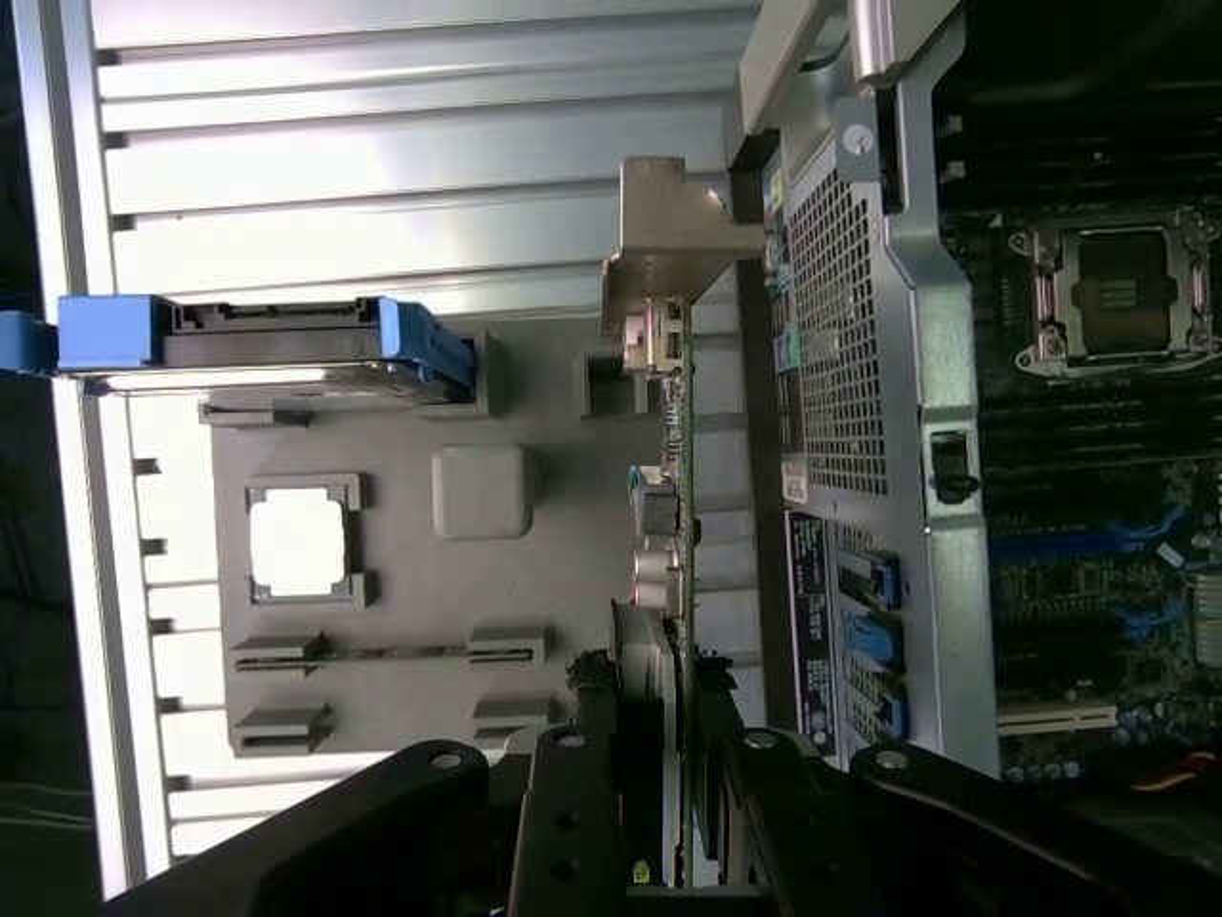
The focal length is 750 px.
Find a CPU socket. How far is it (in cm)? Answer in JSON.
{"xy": [1121, 277], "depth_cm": 35.0}
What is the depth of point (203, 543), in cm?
37.1
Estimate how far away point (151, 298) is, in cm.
20.7
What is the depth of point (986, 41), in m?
0.297
